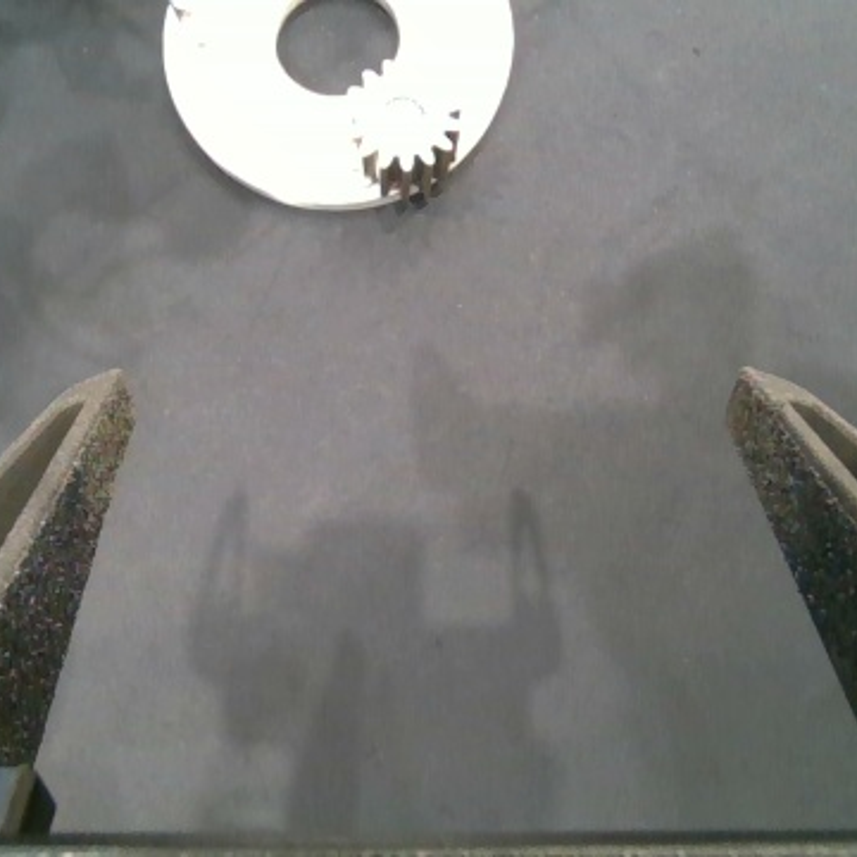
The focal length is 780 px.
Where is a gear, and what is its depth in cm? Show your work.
Position in the image: (403, 122)
Edges: (367, 173), (426, 101)
Apparent size = sqrt((426 - 367)^2 + (173 - 101)^2) = 93 px
True size: about 3.1 cm
Distance from the camera = focal length * true size / apparent size = 780 * 3.1 / 93 = 26.0 cm
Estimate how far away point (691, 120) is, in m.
0.301
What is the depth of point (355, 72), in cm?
30.7
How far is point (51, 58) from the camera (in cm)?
31.4
